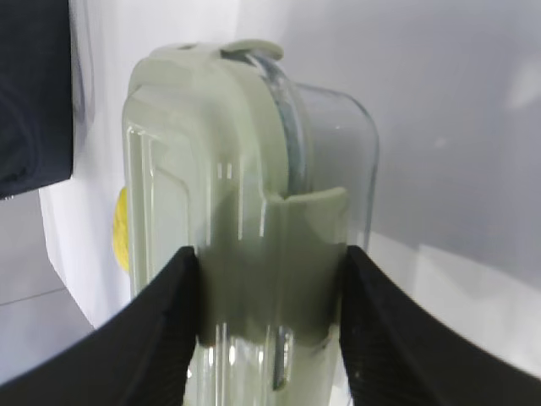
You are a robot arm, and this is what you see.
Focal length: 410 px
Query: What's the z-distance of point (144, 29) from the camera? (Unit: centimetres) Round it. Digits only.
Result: 28
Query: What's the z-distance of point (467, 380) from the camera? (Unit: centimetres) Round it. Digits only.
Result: 6
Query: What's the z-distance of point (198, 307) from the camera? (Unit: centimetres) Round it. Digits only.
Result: 11
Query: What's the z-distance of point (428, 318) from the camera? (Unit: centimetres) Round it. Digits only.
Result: 8
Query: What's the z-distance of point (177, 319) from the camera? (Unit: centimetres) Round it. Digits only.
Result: 9
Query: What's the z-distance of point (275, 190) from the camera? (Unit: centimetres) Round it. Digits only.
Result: 9
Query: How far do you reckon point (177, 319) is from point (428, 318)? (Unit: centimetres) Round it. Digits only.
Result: 5
